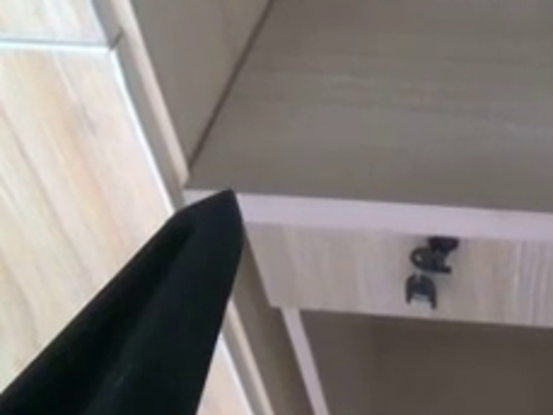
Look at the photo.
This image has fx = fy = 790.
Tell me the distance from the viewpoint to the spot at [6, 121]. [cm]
Roughly 57.9 cm from the viewpoint.

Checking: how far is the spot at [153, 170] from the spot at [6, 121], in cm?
Just about 9.6 cm.

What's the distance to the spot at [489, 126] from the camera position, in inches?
22.5 in.

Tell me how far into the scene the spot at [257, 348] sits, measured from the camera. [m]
Roughly 0.746 m.

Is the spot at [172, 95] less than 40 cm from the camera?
nope

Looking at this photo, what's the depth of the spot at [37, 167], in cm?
Looks like 60.3 cm.

